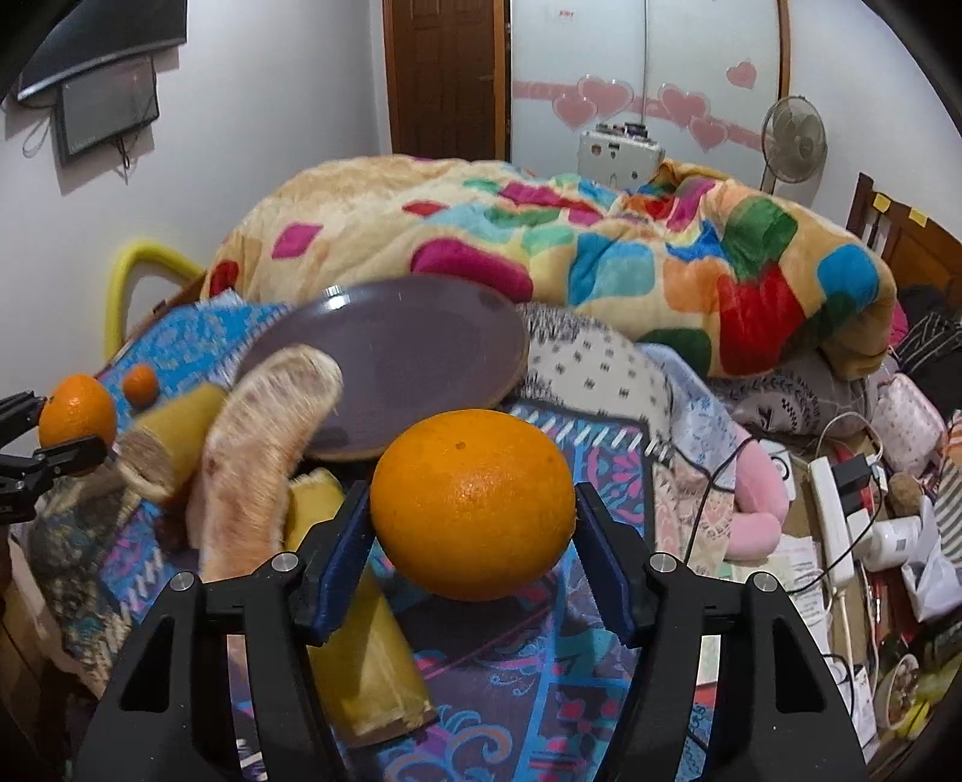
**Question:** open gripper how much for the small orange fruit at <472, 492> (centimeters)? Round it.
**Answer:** 6 centimeters wide.

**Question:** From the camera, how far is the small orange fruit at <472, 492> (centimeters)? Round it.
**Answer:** Around 9 centimeters.

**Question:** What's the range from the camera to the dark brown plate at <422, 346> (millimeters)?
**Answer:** The depth is 253 millimeters.

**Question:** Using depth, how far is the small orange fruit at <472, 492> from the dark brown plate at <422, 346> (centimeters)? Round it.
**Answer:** The distance is about 18 centimeters.

